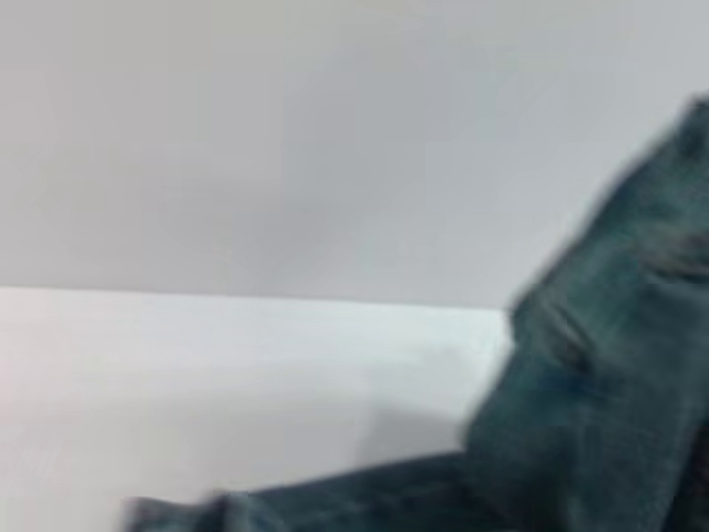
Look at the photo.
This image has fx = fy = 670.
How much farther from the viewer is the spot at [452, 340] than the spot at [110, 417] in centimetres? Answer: 15.5cm
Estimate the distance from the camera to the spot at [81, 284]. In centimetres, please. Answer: 34.8cm
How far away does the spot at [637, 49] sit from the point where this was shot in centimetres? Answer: 36.7cm
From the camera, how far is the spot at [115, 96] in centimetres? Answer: 29.1cm
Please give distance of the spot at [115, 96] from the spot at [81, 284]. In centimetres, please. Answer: 10.6cm
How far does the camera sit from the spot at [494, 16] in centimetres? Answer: 32.8cm
